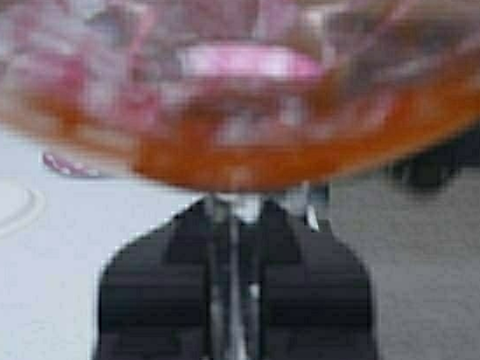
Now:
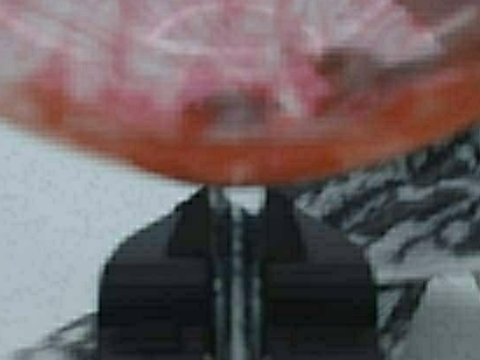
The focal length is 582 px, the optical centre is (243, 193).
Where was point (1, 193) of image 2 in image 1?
out of view
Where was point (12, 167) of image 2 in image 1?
out of view
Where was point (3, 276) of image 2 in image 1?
out of view
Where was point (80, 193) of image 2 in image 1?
out of view
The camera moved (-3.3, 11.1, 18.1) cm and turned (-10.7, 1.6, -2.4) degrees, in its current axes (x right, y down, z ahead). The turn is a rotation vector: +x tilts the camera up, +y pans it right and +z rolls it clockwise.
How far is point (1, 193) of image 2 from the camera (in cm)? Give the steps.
In image 1: out of view, so can't triangulate
Estimated depth ≈ 31.2 cm
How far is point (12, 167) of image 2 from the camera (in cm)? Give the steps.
In image 1: out of view, so can't triangulate
Estimated depth ≈ 32.1 cm
